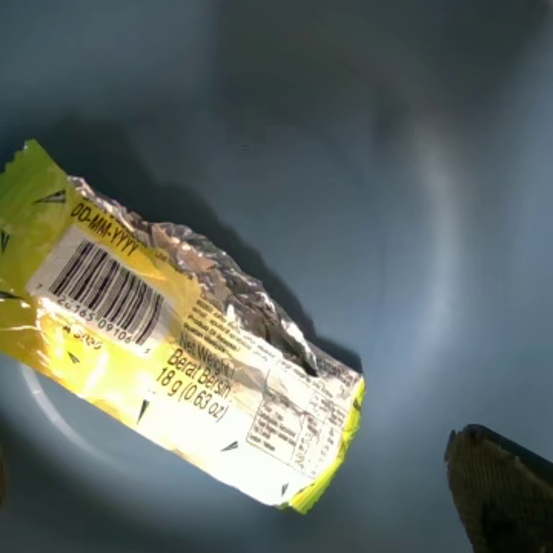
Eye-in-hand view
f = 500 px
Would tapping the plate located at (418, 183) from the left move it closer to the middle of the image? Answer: no
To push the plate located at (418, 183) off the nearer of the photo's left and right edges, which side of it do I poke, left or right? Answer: left
